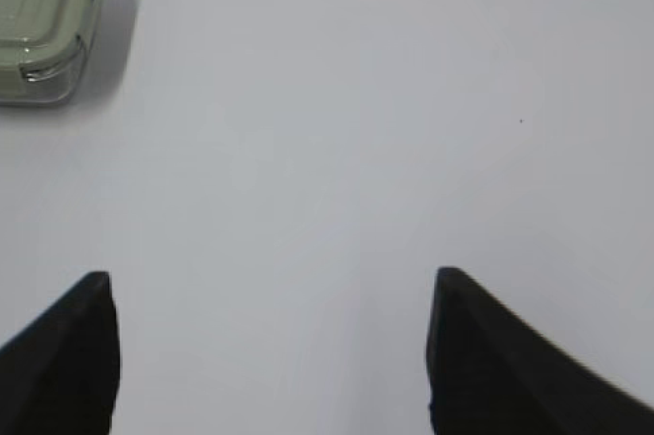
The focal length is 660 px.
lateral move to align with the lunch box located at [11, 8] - Left by 6.1 inches
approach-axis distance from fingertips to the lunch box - 12.7 inches
